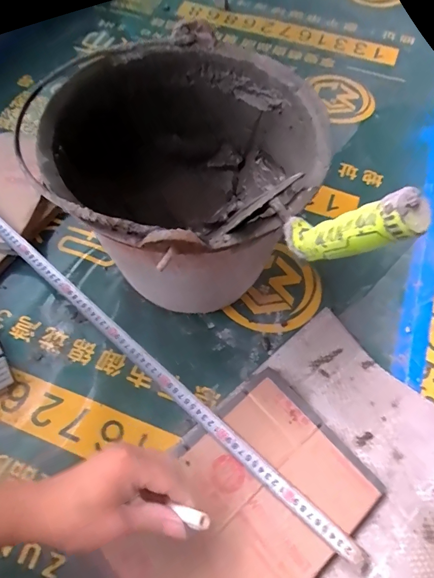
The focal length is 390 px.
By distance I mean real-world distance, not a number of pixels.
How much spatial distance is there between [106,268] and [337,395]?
1.284 feet

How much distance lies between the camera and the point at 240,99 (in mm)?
508

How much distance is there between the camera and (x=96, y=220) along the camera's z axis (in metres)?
0.346

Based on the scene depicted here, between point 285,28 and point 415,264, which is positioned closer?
point 415,264

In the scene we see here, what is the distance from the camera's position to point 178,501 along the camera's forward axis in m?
0.344

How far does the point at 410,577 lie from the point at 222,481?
22.7cm

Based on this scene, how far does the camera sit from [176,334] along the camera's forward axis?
566 millimetres

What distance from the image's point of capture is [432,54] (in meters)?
0.922

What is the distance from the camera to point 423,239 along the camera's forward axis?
65.4 cm

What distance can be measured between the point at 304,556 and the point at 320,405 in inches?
6.71

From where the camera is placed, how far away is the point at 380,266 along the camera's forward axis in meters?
0.633

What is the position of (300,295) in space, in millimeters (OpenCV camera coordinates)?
(129, 11, 603)

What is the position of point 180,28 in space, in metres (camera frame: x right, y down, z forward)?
(-0.046, -0.327, 0.487)

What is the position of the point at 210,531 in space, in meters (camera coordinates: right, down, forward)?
(-0.008, 0.266, 0.425)

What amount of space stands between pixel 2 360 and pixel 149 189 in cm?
31.3

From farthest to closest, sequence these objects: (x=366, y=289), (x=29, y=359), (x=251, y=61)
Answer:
(x=366, y=289)
(x=29, y=359)
(x=251, y=61)

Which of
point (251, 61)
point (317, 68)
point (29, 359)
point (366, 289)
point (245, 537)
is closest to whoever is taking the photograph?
point (245, 537)

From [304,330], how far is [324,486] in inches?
8.13

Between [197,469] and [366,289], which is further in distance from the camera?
[366,289]

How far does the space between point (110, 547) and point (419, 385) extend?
1.436 feet

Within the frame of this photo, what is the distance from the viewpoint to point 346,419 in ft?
1.662

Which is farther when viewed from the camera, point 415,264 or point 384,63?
point 384,63

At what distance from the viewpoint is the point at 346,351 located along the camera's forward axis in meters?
0.552
